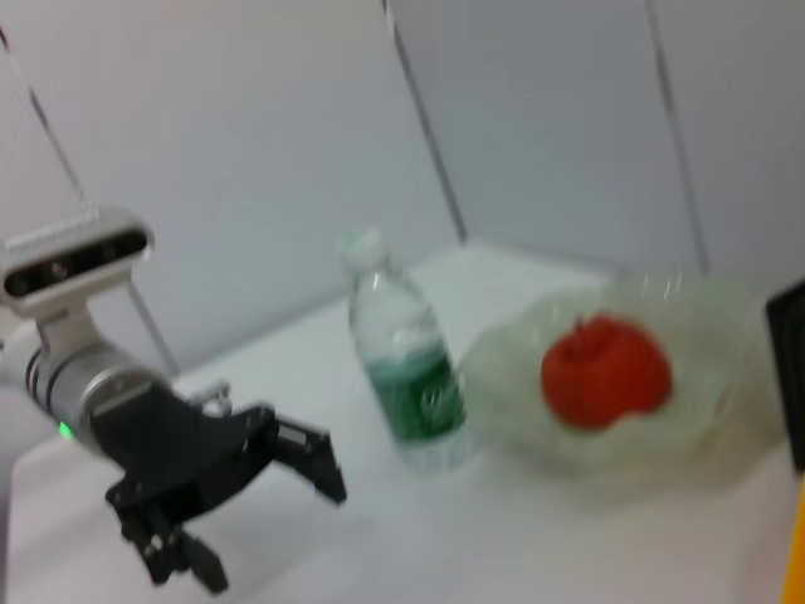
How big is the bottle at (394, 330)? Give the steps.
Real size ≈ 17.4 cm
Endpoints: (359, 232), (444, 468)
Size in the image = √((444 − 359)² + (468 − 232)²) = 251 px
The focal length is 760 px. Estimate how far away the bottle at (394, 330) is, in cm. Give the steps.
Distance from the camera = focal length × real size / size in the image = 760 × 17.4 / 251 = 52.7 cm
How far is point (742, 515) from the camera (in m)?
0.408
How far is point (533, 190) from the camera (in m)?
0.816
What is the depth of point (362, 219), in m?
0.954
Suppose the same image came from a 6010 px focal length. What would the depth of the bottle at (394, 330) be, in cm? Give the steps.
Distance from the camera = focal length × real size / size in the image = 6010 × 17.4 / 251 = 416.6 cm
